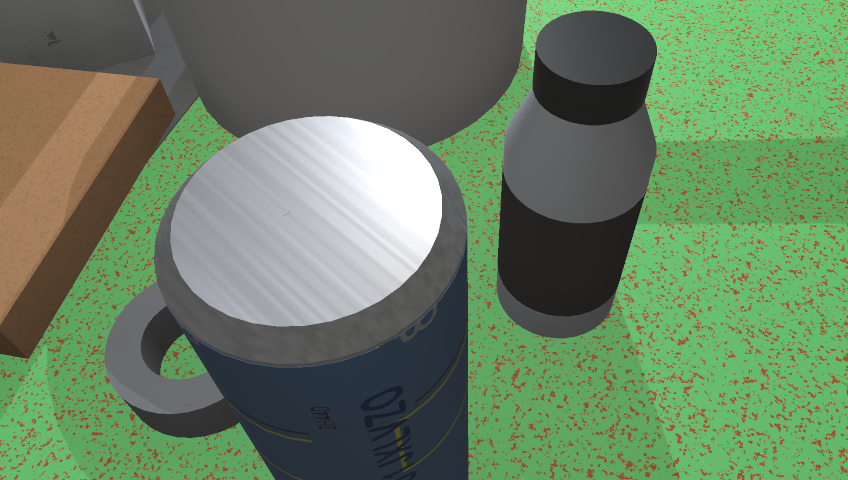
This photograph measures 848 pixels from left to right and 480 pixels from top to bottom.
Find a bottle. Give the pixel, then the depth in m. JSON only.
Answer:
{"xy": [575, 173], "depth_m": 0.189}

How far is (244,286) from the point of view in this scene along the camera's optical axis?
109 millimetres

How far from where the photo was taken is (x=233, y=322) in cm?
10.6

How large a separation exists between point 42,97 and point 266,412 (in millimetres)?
252

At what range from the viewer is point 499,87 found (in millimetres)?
323

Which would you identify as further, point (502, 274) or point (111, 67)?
point (111, 67)

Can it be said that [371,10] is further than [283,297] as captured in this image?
Yes

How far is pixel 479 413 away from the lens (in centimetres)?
23.7

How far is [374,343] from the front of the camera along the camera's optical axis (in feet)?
0.35

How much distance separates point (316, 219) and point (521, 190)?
0.10 m

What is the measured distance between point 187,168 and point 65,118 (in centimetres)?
5.3

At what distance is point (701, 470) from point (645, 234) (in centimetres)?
9.3

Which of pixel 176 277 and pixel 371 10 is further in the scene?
pixel 371 10

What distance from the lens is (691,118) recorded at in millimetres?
317

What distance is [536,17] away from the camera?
0.37m

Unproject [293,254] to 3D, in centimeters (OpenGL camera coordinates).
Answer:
(-2.1, -0.2, -11.2)

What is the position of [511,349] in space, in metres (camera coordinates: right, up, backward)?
(0.031, -0.039, -0.251)

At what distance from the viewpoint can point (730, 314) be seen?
0.26 meters
